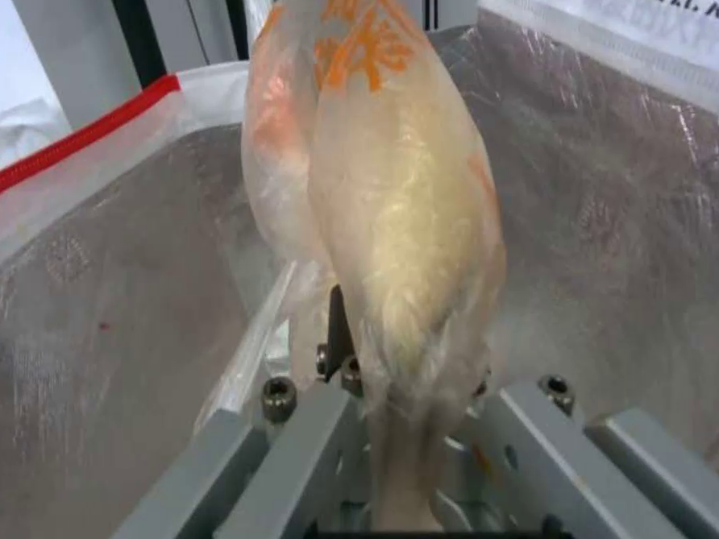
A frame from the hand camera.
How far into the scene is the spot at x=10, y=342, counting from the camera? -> I'd estimate 8.0 inches.
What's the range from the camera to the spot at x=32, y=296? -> I'd estimate 8.4 inches.
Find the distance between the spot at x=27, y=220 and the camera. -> Roughly 8.1 inches from the viewpoint.
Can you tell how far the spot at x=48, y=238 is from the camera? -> Somewhere near 8.5 inches.
